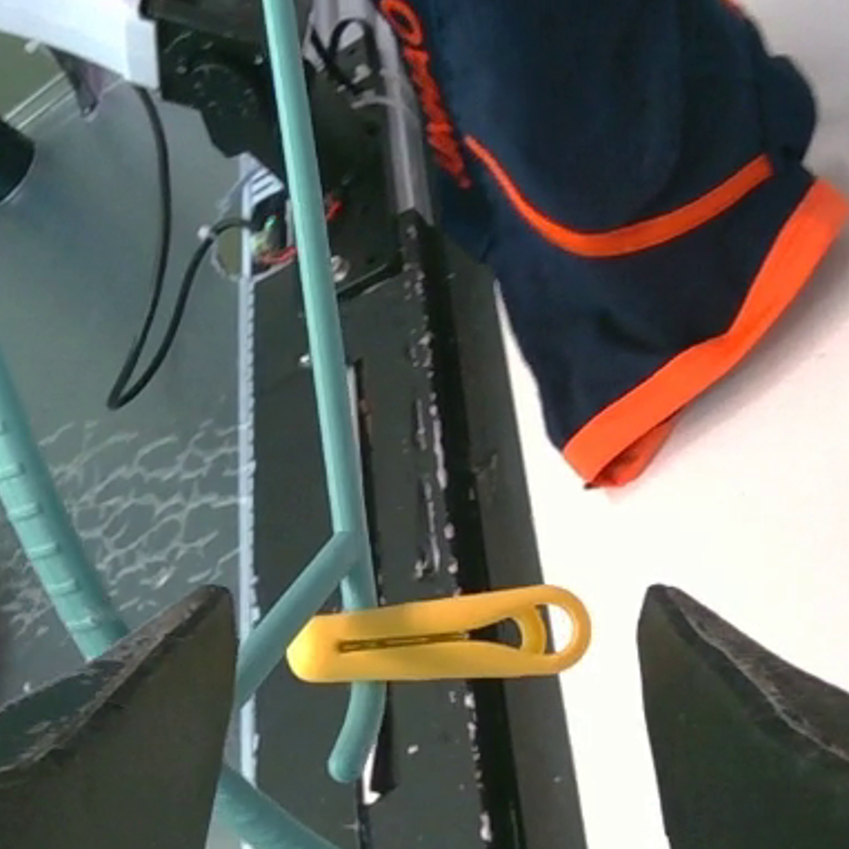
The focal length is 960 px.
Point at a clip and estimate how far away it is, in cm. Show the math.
Pixel: (403, 641)
Edge pixels: (433, 601), (443, 678)
Size in pixels = √((443 - 433)² + (678 - 601)²) = 78 px
Actual size ≈ 1.3 cm
Depth = focal length · actual size / size in pixels = 960 · 1.3 / 78 = 16.0 cm
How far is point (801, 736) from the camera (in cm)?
8.8
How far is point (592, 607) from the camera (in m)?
0.397
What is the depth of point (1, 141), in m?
0.825
